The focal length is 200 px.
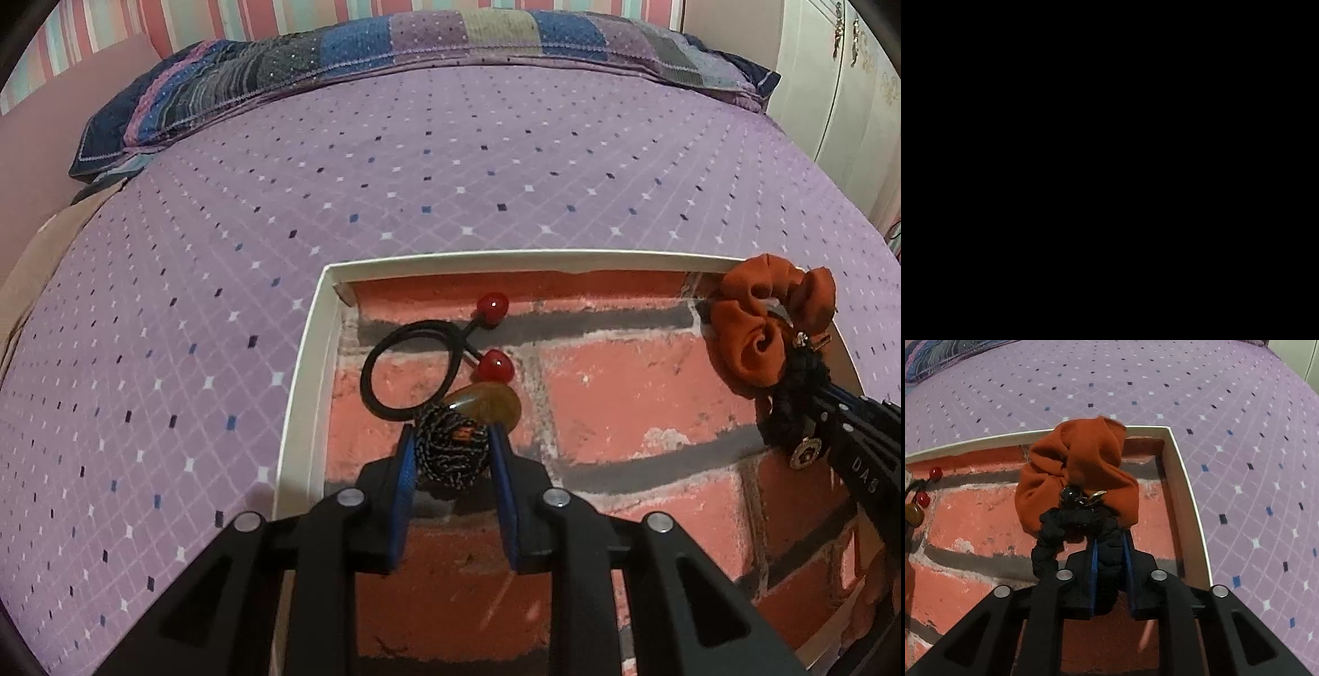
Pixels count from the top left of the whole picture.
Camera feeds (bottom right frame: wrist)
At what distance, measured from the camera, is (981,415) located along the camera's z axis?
21.9cm

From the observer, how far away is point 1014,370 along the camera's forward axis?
0.300m

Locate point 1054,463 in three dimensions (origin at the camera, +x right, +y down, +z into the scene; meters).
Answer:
(-0.038, -0.029, 0.127)

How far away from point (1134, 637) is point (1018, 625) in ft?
0.235

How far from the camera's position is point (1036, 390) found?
0.242m

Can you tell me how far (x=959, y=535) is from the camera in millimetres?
135

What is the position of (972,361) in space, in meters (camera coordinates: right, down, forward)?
(-0.499, -0.502, 0.438)

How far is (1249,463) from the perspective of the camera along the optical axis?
16.6 centimetres

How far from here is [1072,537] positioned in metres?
0.136

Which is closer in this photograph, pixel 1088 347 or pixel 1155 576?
pixel 1155 576

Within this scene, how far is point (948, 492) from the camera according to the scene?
156mm

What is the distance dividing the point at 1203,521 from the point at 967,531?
0.623 feet

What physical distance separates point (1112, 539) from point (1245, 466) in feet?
0.500

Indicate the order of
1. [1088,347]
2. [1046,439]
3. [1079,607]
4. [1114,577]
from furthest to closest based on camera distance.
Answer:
[1088,347] → [1046,439] → [1114,577] → [1079,607]

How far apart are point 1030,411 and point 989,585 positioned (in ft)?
0.660

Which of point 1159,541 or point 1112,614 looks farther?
point 1159,541

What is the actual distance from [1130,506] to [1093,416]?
0.444 ft

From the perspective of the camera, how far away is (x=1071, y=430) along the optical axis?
0.121m

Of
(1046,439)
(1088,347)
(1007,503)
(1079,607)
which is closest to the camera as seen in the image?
(1079,607)

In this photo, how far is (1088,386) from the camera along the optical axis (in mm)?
238

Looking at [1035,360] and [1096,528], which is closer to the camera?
[1096,528]

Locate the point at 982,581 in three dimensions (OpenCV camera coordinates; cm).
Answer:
(-9.4, 5.7, 11.9)

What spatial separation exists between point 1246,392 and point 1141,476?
271mm
